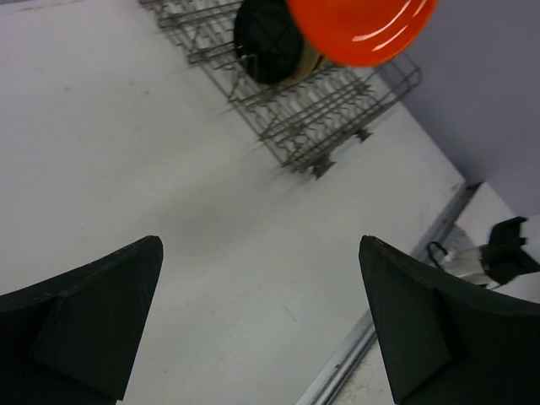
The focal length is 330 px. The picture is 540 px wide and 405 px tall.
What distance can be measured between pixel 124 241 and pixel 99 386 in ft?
1.134

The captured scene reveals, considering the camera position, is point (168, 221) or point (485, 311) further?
point (168, 221)

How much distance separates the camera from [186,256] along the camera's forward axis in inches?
17.35

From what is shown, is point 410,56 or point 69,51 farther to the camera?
point 410,56

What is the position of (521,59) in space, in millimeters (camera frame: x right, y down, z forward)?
(489, -290, 641)

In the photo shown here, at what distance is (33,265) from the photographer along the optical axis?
1.198 ft

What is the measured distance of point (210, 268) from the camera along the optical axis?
0.448 m

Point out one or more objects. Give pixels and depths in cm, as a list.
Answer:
- orange plate (363,29): 24.9 cm
- black plate (268,43): 57.7 cm
- rack (325,110): 65.4 cm

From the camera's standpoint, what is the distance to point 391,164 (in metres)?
0.682

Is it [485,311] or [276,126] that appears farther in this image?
[276,126]

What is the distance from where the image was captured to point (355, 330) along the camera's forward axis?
0.504m

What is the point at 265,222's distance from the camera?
50.9 centimetres

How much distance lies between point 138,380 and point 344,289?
0.314 meters

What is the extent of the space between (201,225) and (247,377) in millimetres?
208

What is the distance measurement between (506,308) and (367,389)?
1.564 ft

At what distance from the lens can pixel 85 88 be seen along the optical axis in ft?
1.543

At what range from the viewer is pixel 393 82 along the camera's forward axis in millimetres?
797

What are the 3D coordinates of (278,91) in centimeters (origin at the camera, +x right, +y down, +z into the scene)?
(1.1, -21.8, 62.2)
